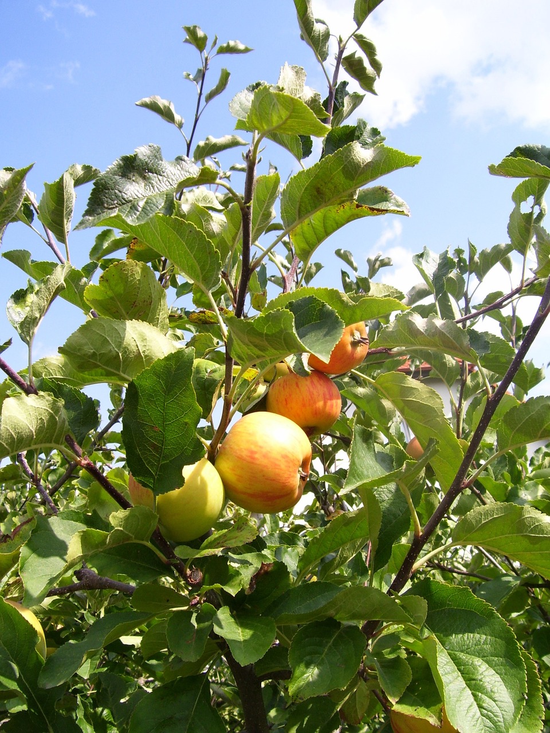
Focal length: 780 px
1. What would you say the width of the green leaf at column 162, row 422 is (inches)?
1.9
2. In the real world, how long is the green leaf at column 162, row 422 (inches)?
3.7
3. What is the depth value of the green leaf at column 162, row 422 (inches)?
20.6
